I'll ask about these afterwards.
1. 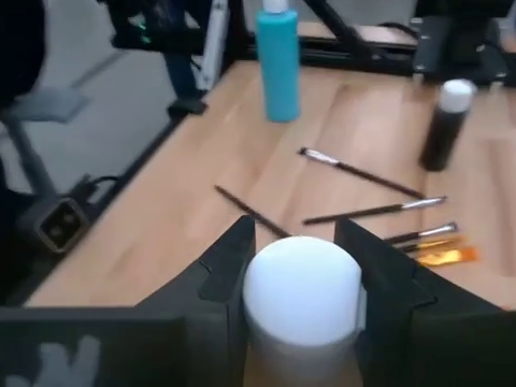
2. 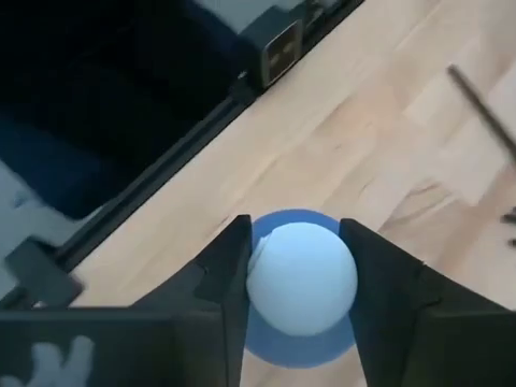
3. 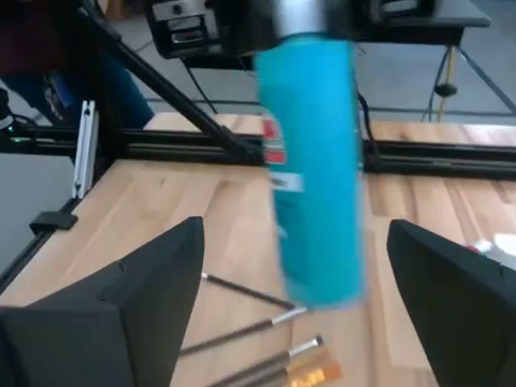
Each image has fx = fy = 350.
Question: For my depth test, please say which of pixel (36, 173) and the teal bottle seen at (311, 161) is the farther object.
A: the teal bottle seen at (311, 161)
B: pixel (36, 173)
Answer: B

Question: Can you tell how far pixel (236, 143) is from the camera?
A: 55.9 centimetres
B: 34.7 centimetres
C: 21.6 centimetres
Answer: A

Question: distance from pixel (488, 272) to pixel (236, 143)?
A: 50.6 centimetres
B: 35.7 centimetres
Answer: A

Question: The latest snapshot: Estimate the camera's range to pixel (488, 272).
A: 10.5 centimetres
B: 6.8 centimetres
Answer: B

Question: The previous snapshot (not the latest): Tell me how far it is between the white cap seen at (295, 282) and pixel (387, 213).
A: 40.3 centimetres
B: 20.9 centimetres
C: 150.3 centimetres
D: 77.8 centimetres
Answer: B

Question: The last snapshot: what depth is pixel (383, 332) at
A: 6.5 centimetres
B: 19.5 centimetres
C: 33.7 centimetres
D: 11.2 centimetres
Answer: C

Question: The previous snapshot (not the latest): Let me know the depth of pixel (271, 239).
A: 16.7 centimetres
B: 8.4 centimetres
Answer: B

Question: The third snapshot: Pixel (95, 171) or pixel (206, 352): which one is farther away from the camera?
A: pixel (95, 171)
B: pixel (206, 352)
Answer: A

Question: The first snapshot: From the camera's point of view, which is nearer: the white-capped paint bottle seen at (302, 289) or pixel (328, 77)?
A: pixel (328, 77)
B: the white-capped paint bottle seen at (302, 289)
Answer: B

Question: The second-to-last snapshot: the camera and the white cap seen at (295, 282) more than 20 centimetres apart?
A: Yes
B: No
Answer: B

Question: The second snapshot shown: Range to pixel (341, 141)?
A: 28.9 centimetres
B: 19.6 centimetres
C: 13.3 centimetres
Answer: A

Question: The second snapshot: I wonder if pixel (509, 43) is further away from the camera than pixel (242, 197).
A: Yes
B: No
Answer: A

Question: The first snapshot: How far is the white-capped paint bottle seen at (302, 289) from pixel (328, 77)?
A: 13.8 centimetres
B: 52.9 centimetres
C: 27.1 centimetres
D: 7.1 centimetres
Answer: B

